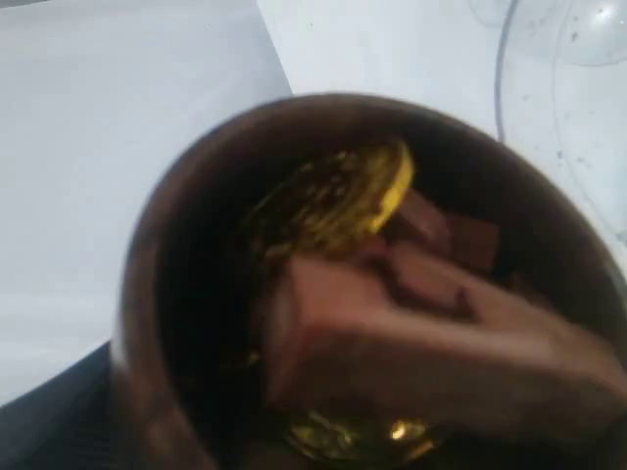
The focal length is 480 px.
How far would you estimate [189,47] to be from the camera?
0.621 meters

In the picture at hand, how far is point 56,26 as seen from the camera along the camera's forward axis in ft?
1.924

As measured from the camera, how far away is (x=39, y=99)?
0.557 meters

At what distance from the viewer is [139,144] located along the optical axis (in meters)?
0.571

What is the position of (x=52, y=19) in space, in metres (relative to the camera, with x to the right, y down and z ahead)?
(-0.313, -0.234, 0.588)

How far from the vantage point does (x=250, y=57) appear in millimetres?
637

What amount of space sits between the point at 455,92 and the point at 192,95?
0.371 meters

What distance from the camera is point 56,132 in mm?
550

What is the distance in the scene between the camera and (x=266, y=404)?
76mm

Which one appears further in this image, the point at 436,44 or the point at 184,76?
the point at 184,76

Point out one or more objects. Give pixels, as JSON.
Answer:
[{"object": "copper-brown cup", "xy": [148, 324]}]

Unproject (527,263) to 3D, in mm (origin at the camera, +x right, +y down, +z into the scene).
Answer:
(45, 11, 102)

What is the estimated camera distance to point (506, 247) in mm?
105

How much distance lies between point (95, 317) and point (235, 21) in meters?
0.411

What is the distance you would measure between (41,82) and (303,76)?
0.302m

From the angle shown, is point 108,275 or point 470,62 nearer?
point 470,62

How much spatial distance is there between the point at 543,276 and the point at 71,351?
0.496m

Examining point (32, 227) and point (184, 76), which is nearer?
point (32, 227)
